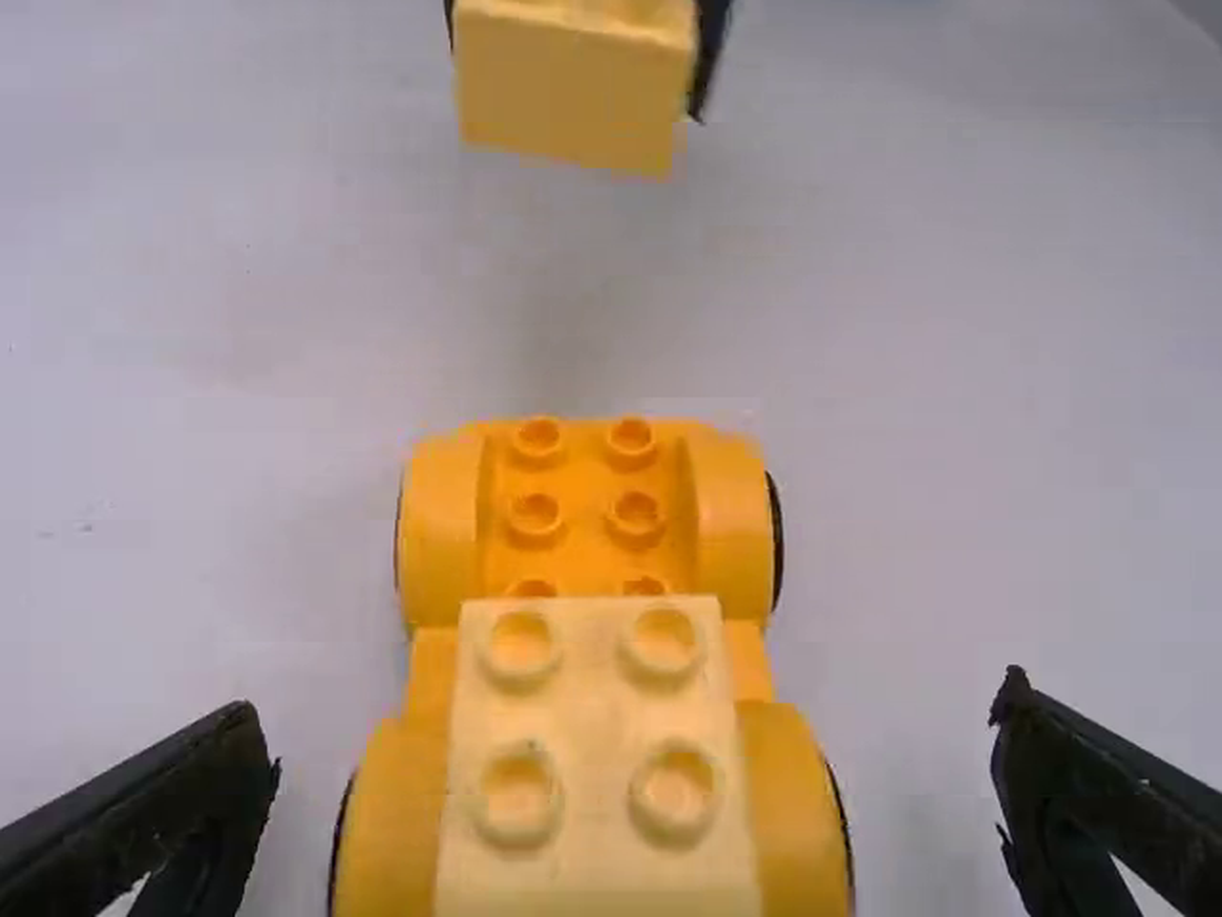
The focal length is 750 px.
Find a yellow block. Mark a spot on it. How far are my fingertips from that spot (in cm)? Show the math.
Where the fingertips would meet: at (631, 736), depth ~ 9.5 cm
Yellow block: at (579, 81), depth ~ 10.3 cm
Forward = object depth - fingertip depth = 10.3 - 9.5 = 0.8 cm
Right of the fingertips ~ -0.7 cm
Down from the fingertips ~ -8.8 cm
Total distance = sqrt(forward**2 + right**2 + down**2) = sqrt(0.8**2 + (-0.7)**2 + (-8.8)**2) = 8.9 cm
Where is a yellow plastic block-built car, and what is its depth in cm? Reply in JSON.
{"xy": [592, 755], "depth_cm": 8.1}
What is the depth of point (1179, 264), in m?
0.222
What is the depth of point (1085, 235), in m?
0.229
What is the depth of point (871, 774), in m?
0.120
